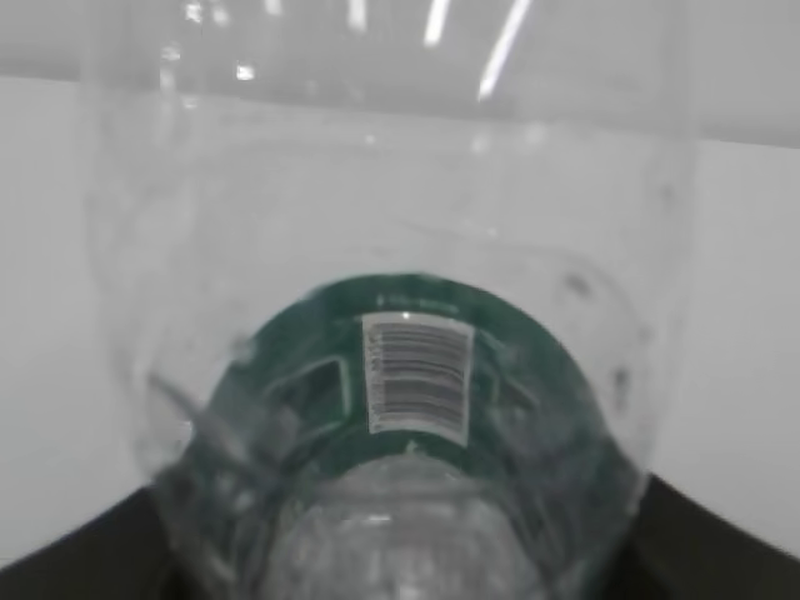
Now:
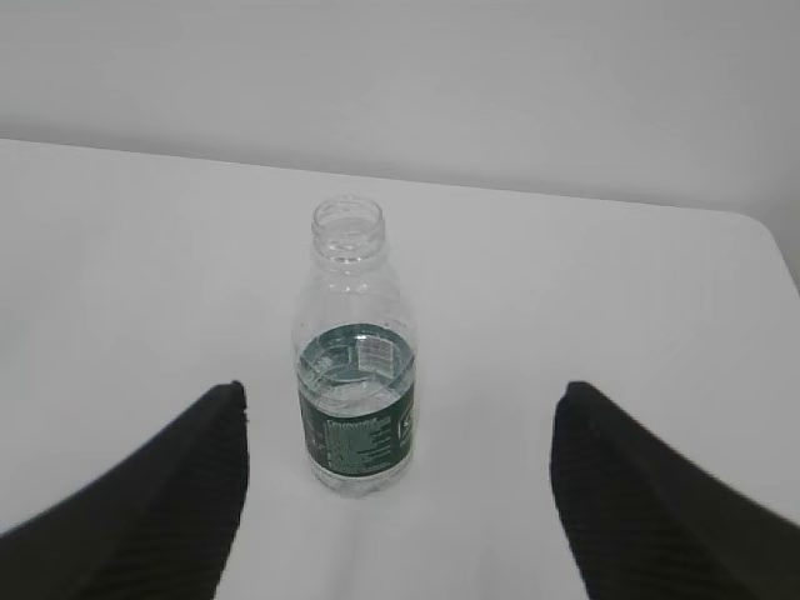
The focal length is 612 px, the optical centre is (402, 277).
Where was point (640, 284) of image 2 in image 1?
out of view
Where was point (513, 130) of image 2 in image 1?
[631, 21]
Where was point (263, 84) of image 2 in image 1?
out of view
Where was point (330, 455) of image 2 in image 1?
out of view
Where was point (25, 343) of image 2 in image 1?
out of view
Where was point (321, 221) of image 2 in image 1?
out of view
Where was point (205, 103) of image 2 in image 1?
out of view
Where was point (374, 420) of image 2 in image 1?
out of view
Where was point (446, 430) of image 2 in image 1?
out of view
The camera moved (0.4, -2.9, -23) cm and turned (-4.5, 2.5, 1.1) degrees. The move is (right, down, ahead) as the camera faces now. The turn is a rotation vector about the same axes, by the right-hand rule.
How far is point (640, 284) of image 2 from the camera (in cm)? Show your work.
Same point in image 1: out of view, so can't triangulate
Depth by eye ≈ 47.2 cm
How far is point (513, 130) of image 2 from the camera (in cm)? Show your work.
Same point in image 1: (631, 21)
Lens distortion: small
With the camera's turn undone = (631, 21) rotated by (4.5, -2.5, -1.1) degrees = (603, -37)
Parallax in y = -37 - 130 = -167 px
Pixels from centre = -37 - 277 = -314 px
Depth = (focal length · move down - pixels from centre · move ahead) / parallax = (612 · (-2.9) - (-314) · (-23)) / (-167) = (-1774.8 - 7222) / (-167) = -8996.8 / (-167) = 53.9 cm
